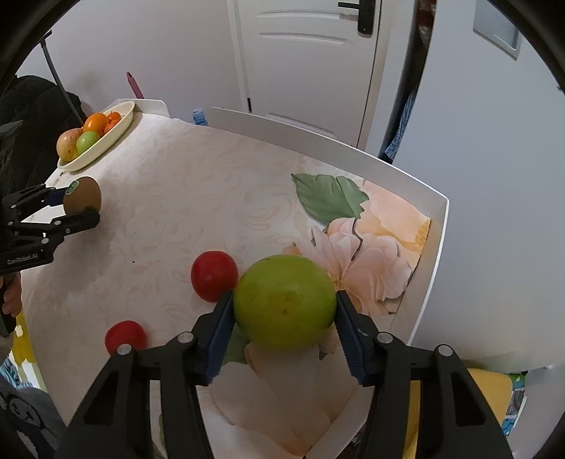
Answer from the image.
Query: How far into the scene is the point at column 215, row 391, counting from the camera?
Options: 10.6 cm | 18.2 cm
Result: 10.6 cm
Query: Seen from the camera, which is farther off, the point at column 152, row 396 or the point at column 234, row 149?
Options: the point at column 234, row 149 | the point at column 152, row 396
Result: the point at column 234, row 149
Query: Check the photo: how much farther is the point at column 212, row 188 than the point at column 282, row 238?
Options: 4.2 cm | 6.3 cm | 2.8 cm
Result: 2.8 cm
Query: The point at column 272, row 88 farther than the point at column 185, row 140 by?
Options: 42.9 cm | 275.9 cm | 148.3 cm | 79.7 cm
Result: 79.7 cm
